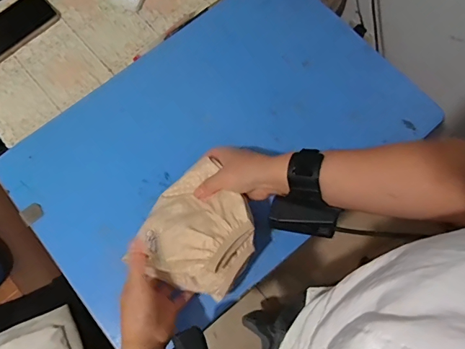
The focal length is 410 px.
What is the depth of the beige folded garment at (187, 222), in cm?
51.0
